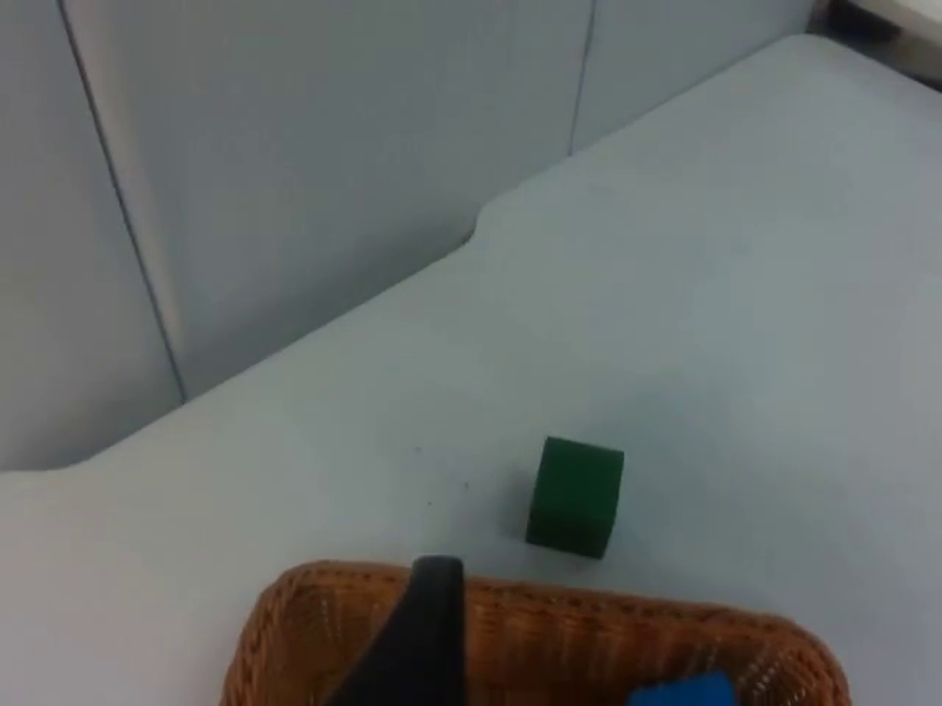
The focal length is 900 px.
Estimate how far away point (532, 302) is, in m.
0.69
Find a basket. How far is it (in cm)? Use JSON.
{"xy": [540, 643], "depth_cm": 46.9}
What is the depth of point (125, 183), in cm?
51.2
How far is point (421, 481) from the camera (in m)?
0.58
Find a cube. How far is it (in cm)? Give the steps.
Position in the image: (574, 506)
Edge pixels: (564, 551), (587, 445)
Size in pixels = √((587 − 564)² + (551 − 445)²) = 108 px
Actual size ≈ 6.6 cm
Distance = focal length × actual size ÷ size in pixels = 900 × 6.6 ÷ 108 = 55.0 cm
